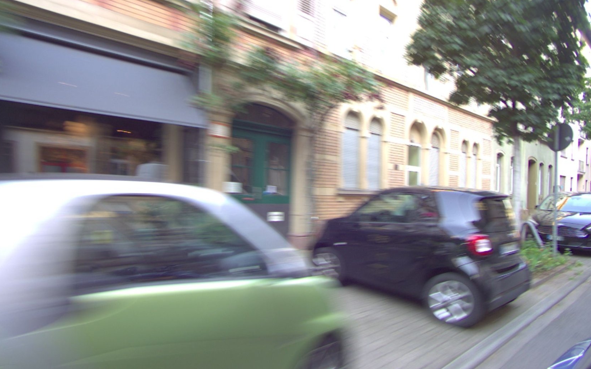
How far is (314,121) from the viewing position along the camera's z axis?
8537mm

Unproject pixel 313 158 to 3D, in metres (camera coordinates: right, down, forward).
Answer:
(0.42, -0.59, 8.48)

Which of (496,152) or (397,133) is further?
(496,152)

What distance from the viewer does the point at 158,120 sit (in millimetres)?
5032

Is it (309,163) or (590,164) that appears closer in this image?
(309,163)

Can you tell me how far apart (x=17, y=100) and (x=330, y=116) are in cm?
671

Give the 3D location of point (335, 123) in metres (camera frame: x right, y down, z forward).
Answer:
(1.03, -1.52, 9.33)

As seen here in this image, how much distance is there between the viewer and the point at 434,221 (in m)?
4.30

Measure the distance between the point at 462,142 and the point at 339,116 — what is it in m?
7.60

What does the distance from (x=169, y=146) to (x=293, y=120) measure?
3.27 m

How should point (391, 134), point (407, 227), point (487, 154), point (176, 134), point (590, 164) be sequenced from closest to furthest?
point (407, 227), point (176, 134), point (391, 134), point (487, 154), point (590, 164)

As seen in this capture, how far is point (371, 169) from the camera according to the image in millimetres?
10770

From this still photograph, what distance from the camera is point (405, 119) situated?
38.5ft

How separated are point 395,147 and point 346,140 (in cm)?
219

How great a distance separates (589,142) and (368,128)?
32.0m

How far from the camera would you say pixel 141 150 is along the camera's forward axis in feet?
19.9

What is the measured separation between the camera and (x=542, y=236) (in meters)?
8.56

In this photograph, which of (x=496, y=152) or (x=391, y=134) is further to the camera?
(x=496, y=152)

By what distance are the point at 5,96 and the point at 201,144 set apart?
3.14 meters

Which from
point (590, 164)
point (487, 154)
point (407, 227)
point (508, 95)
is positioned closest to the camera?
point (407, 227)

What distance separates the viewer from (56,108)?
4.81 m

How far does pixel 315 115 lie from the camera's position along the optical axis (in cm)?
871

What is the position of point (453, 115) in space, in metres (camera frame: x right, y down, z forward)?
(6.01, -2.55, 14.10)
